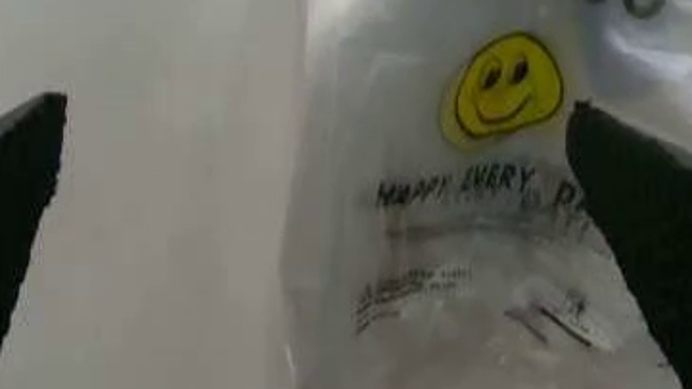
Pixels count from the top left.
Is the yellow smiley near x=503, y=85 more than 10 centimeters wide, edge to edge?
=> No
